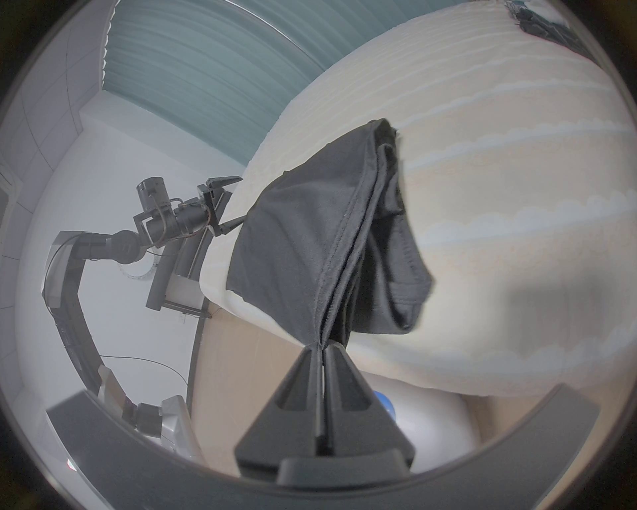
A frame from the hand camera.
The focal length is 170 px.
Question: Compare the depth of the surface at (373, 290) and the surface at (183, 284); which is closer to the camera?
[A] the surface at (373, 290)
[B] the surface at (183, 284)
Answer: A

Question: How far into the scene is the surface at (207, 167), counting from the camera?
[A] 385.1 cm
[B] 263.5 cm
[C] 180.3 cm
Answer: C

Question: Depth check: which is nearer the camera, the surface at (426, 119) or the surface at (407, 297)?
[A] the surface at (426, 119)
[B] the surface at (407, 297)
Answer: B

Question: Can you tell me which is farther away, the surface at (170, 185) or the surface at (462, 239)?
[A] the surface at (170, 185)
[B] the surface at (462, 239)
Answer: A

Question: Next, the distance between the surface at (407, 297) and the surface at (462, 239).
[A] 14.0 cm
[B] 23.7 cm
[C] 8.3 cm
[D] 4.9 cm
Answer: D

